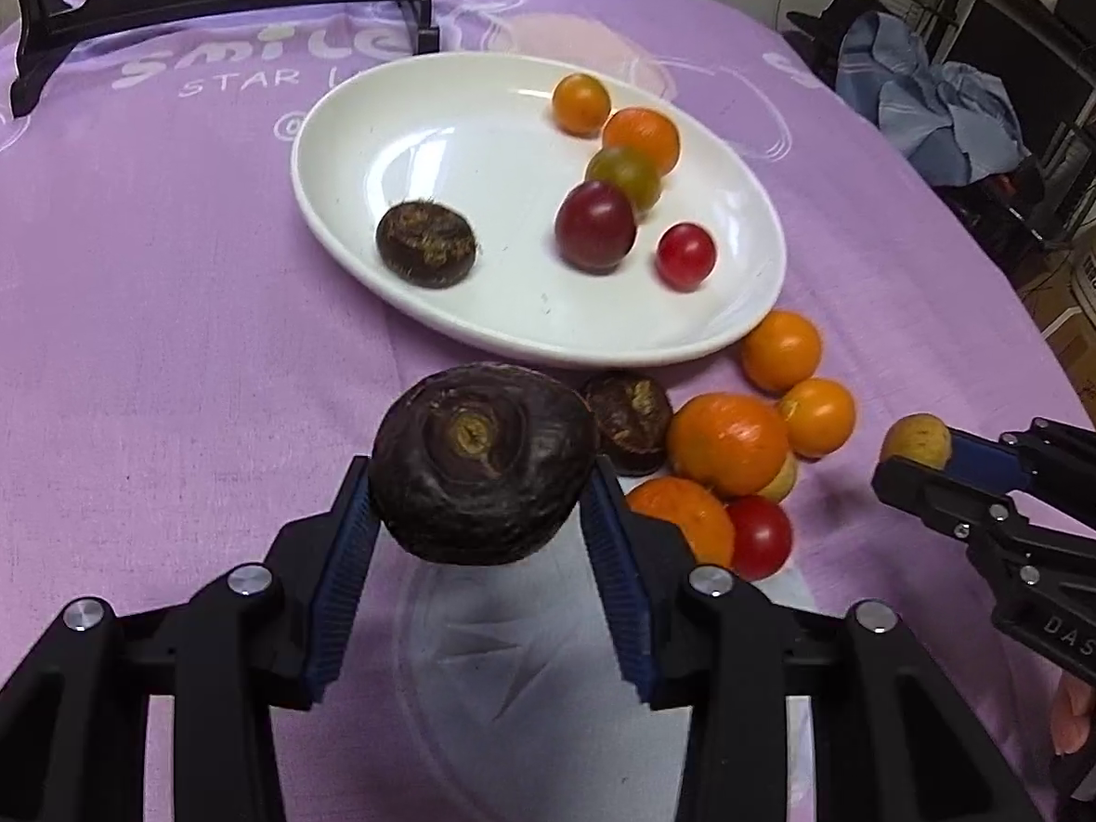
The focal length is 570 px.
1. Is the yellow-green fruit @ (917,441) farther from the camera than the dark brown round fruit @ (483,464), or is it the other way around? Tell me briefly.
The yellow-green fruit is deeper.
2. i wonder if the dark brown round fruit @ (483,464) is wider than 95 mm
No.
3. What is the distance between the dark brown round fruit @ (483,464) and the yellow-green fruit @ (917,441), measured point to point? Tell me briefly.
About 153 mm.
